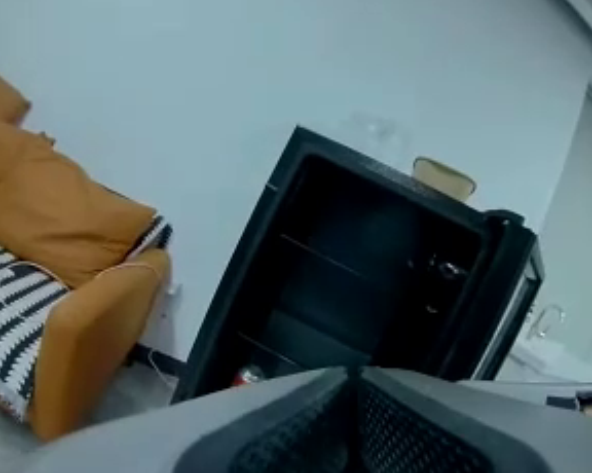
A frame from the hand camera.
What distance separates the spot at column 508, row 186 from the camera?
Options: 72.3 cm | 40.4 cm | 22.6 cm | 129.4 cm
129.4 cm
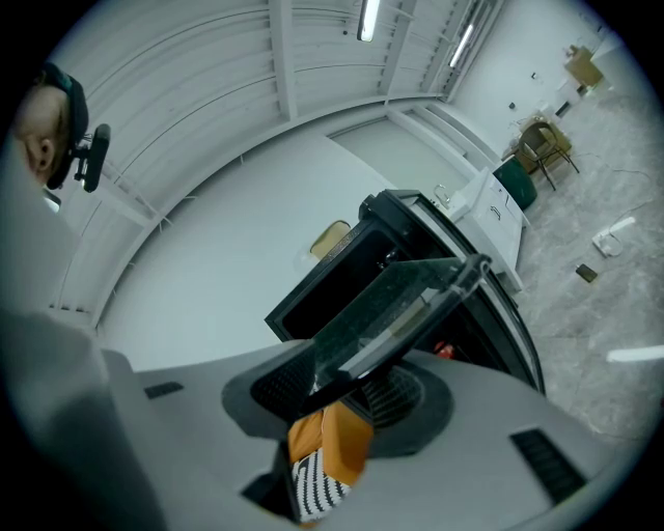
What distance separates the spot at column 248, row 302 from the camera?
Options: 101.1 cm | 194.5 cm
101.1 cm
